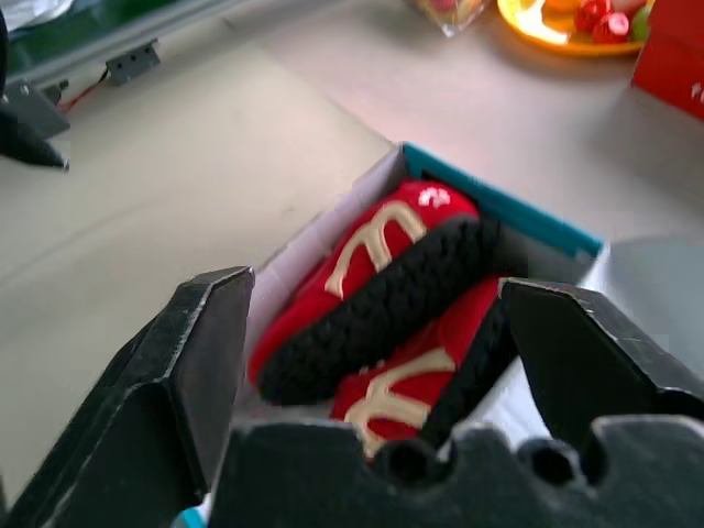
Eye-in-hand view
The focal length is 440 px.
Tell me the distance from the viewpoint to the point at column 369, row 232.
Looks like 25.3cm.

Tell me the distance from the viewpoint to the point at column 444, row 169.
Looks like 25.3cm.

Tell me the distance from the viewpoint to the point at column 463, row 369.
Looks like 19.2cm.

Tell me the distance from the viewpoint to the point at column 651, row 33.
Looks like 31.4cm.

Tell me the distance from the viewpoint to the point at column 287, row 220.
Looks like 33.9cm.

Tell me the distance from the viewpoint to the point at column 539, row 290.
Looks like 8.7cm.

